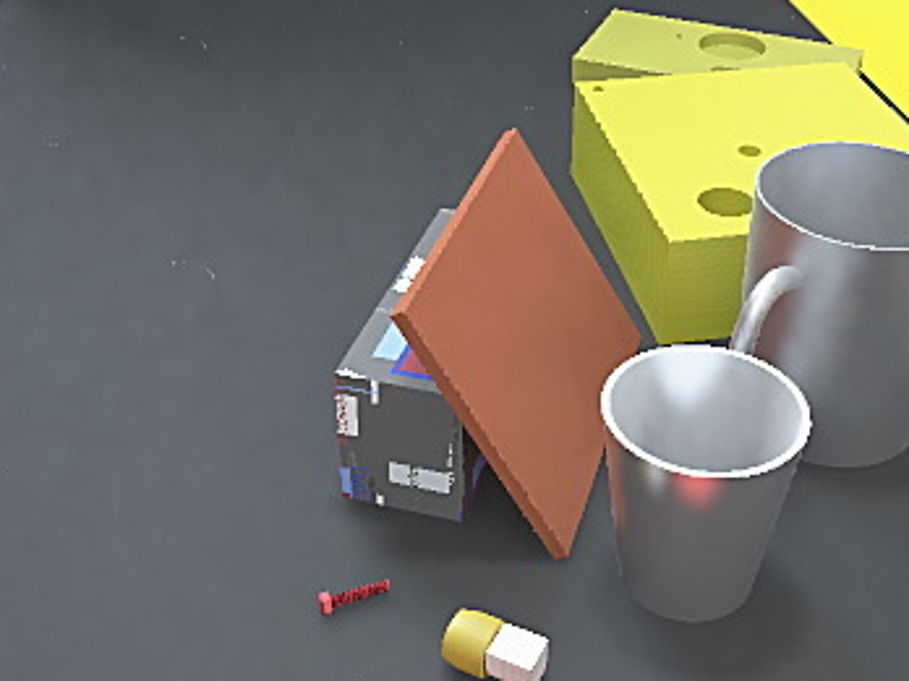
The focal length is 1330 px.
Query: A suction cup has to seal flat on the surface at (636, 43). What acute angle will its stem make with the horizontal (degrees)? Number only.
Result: 90
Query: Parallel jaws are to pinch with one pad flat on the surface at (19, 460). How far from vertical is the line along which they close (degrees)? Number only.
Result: 0
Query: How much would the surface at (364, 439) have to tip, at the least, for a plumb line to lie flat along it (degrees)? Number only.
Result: 0
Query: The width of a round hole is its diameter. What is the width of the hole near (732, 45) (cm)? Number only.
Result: 5
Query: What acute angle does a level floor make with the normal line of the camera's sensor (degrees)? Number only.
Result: 36
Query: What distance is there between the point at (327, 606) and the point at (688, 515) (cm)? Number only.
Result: 14
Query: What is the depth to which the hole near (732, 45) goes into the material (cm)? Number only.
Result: 1
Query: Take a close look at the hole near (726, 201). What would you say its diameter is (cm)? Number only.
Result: 3
